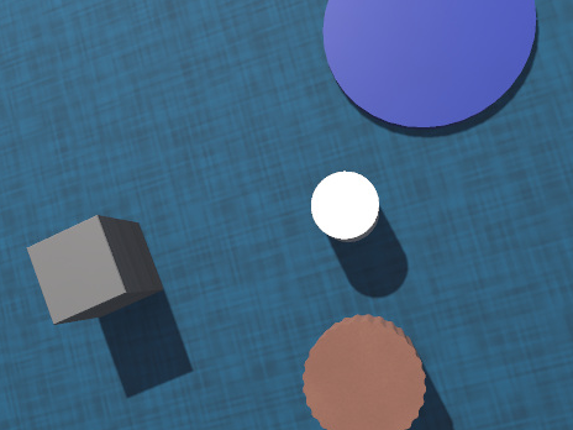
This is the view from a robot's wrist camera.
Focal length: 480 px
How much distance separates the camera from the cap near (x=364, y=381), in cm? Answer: About 19.7 centimeters.
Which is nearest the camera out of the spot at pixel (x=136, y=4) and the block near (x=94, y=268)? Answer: The block near (x=94, y=268).
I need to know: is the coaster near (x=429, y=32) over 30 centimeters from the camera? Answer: Nope.
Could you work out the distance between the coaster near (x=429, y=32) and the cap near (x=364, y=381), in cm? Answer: About 16.5 centimeters.
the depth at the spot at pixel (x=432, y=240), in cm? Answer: About 22.6 centimeters.
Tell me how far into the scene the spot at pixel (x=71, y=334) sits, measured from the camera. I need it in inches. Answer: About 10.1 inches.
